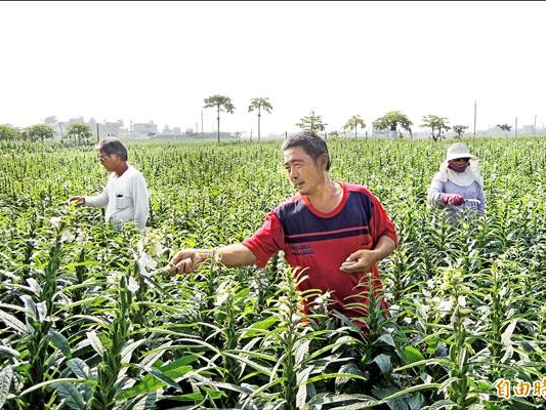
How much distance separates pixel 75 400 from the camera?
134cm

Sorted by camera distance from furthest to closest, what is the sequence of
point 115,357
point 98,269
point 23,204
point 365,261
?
1. point 23,204
2. point 98,269
3. point 365,261
4. point 115,357

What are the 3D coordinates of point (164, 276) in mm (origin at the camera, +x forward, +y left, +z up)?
(2637, 587, -385)

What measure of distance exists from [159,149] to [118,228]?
78.2ft

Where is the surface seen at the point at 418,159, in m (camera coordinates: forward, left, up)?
(13.92, -4.18, 1.31)

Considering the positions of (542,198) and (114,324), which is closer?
(114,324)

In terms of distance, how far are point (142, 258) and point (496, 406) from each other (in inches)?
46.6

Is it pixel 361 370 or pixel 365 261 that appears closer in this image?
pixel 361 370

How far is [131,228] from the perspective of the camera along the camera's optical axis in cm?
413

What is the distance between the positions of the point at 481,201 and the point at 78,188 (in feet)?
22.6

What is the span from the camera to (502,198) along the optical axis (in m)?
6.67

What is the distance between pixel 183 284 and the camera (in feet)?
8.13

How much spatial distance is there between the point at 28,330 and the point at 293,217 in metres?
1.32

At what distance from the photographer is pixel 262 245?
8.10 ft

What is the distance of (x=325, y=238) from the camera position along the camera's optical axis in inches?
95.5

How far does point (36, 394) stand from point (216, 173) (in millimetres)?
12592

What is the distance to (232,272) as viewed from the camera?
313 centimetres

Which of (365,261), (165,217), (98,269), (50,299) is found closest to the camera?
(50,299)

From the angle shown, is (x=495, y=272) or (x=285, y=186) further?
(x=285, y=186)

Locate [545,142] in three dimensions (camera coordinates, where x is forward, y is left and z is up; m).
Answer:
(21.03, -11.88, 2.70)

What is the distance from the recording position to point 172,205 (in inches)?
277

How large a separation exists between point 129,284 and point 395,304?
1.45 metres

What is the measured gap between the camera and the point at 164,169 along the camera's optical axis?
14742 mm
